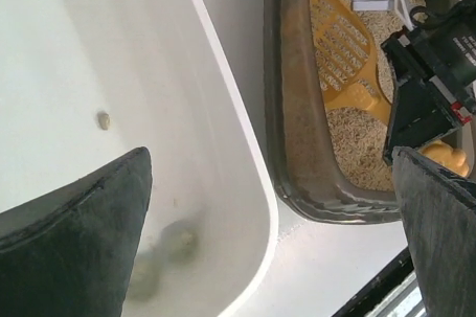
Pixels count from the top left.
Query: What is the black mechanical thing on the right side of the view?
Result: It looks like another robot gripper.
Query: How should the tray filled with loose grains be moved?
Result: Keep it level and move slowly.
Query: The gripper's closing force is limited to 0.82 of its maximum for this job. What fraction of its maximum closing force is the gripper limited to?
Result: The gripper is limited to 0.82 of its maximum closing force.
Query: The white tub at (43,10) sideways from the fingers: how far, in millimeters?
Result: 203 mm left
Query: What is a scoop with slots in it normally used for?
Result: It is used to lift out clumps while loose grains fall through the slots.
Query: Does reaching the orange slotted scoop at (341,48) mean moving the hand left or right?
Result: right
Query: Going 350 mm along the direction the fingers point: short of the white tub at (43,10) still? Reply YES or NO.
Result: NO
